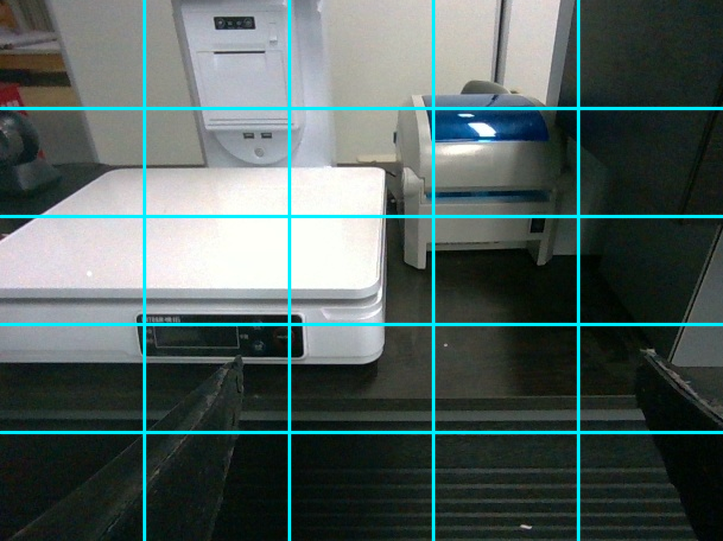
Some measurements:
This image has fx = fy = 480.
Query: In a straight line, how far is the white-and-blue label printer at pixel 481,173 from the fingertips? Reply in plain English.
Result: 42.8 cm from the fingertips.
